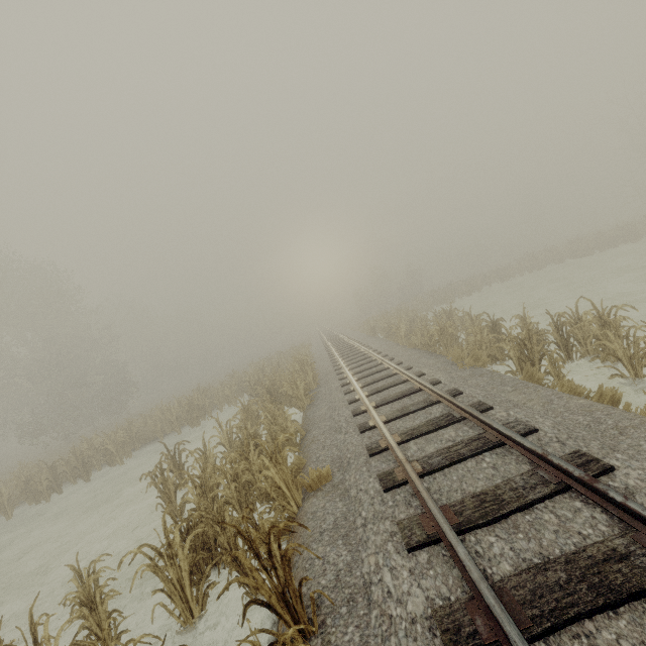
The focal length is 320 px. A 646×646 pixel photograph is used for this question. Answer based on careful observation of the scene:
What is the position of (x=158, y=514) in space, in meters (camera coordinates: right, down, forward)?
(-4.84, 5.64, 9.52)

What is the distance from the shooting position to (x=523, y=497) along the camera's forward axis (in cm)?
366

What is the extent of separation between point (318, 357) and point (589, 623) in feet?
73.4

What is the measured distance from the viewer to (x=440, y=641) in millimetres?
2604

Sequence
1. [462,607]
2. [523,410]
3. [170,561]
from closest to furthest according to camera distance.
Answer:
[462,607], [170,561], [523,410]

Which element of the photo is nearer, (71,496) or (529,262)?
(71,496)

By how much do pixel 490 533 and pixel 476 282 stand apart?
104 ft

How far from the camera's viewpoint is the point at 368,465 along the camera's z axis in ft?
18.8

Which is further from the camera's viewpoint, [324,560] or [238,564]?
[238,564]

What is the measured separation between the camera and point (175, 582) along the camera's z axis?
457cm

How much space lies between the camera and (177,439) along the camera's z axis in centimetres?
1789

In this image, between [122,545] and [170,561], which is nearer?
[170,561]

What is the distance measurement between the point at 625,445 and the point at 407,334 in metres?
14.5

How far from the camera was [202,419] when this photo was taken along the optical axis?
20.2 m

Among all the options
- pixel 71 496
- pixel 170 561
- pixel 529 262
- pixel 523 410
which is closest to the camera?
pixel 170 561

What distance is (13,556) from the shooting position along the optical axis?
10.3 m

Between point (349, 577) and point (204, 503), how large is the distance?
14.5 feet

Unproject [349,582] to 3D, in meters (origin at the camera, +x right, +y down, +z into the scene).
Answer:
(0.30, 2.95, 3.66)

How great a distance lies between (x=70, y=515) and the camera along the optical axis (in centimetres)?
1220

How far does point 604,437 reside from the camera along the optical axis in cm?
442

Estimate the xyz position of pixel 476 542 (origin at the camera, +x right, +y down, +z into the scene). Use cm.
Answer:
(161, 230, 338)
